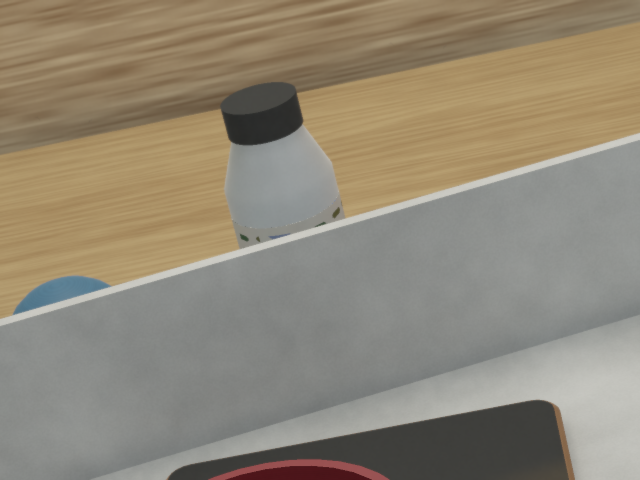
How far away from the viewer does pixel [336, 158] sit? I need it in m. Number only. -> 0.934
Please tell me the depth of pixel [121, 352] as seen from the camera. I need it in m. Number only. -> 0.684
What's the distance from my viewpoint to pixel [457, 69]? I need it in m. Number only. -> 1.006
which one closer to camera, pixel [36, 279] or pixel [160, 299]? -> pixel [160, 299]
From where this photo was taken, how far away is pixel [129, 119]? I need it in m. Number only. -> 1.059
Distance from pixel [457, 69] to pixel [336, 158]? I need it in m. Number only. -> 0.111
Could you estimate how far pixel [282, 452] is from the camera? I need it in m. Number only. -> 0.673
